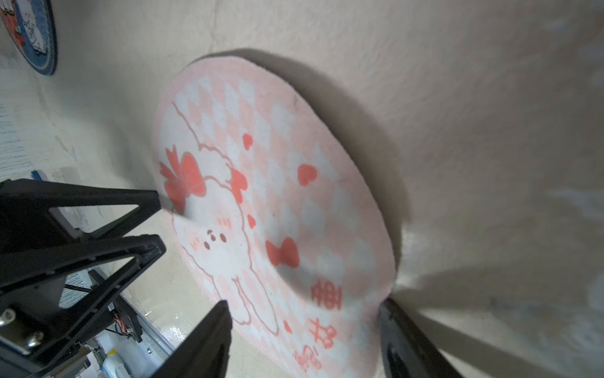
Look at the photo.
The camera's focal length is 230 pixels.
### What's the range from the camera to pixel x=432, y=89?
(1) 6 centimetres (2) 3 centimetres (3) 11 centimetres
1

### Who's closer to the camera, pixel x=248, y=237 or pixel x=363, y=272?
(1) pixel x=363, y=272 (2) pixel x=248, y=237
1

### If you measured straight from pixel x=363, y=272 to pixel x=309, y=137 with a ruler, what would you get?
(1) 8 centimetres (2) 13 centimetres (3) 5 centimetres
3

